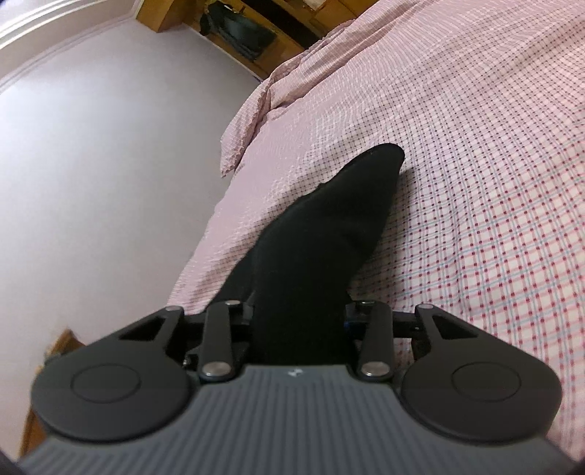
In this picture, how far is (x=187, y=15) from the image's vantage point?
232.5 cm

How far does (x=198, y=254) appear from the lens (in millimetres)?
685

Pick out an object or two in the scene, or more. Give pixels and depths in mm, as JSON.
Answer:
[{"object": "white wall", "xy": [109, 146], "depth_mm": 1511}, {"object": "pillow", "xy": [292, 72], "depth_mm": 829}]

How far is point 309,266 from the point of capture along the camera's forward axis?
12.2cm

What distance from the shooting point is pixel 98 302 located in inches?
45.80

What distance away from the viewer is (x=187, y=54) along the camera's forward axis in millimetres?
2340

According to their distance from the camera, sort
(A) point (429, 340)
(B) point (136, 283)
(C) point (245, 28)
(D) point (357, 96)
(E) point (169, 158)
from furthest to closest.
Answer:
1. (C) point (245, 28)
2. (E) point (169, 158)
3. (B) point (136, 283)
4. (D) point (357, 96)
5. (A) point (429, 340)

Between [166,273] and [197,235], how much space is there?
36.1cm

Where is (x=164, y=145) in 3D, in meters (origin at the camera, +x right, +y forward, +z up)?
(-1.036, 1.847, 0.640)

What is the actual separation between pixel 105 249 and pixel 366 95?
1589 millimetres

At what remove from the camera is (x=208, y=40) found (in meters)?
2.665

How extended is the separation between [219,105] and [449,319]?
9.050ft

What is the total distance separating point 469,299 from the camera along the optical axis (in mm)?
116

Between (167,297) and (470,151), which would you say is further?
(167,297)

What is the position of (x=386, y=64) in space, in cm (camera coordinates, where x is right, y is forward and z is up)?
(15.4, 39.6, 28.7)

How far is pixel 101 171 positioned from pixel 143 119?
1.994ft

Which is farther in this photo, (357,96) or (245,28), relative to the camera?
(245,28)

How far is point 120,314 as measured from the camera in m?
1.241
